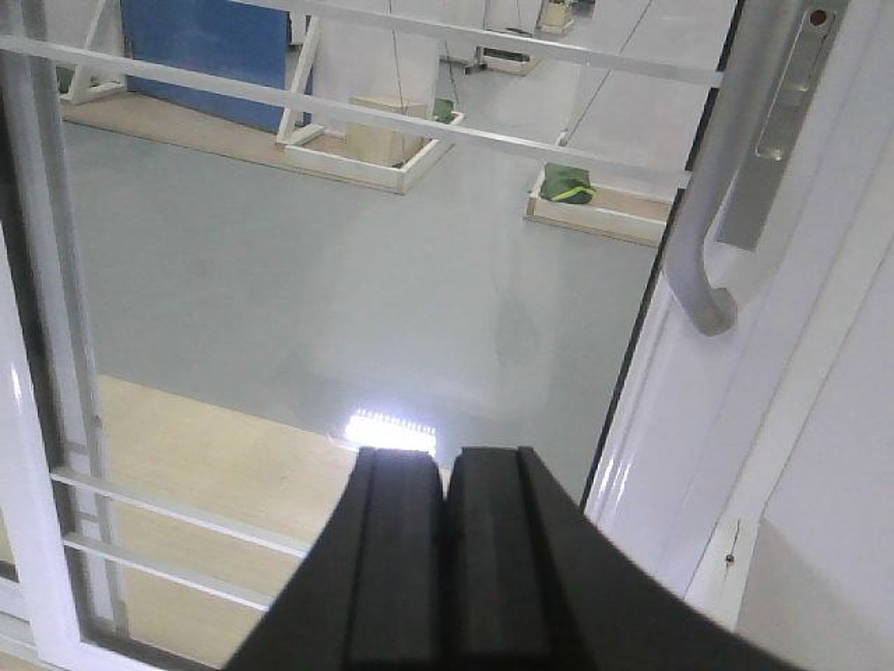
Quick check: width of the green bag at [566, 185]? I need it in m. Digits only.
0.025

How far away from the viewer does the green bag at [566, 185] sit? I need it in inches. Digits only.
19.5

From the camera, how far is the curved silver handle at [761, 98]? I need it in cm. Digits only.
39.1

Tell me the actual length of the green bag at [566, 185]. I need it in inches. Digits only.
1.5

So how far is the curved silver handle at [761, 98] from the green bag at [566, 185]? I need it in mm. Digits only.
141

